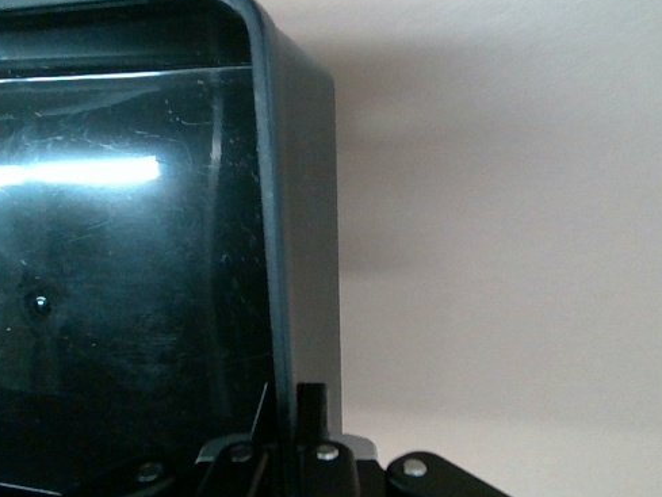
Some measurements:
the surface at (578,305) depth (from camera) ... 0.309 meters
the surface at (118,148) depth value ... 0.200 meters
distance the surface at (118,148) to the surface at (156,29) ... 0.080 meters
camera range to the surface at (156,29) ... 0.131 meters
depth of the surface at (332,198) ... 0.183 meters
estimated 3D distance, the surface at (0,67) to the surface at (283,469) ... 0.168 meters
